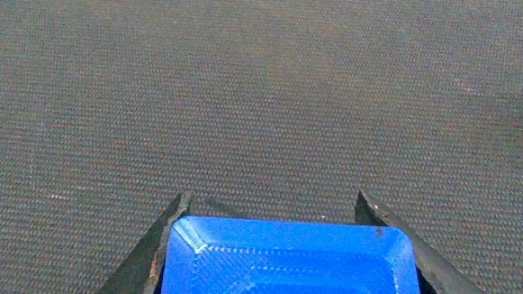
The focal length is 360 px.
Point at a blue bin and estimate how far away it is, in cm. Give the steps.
Pixel: (247, 277)
Endpoints: (163, 275), (416, 275)
Apparent size = 416 - 163 = 253 px
Physical size: about 4.6 cm
Depth = focal length * physical size / apparent size = 360 * 4.6 / 253 = 6.5 cm
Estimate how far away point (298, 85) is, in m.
0.170
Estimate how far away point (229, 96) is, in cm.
16.7
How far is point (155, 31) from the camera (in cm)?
19.0
